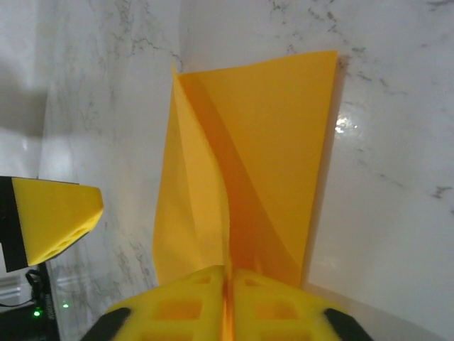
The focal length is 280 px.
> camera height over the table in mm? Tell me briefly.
It's 74mm up.
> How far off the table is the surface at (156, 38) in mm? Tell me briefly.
It's 0mm up.
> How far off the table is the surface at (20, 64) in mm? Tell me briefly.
It's 35mm up.
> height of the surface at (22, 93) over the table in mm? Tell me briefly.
It's 30mm up.
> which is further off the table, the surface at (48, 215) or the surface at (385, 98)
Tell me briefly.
It's the surface at (48, 215).
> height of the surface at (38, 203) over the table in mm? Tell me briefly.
Its height is 50mm.
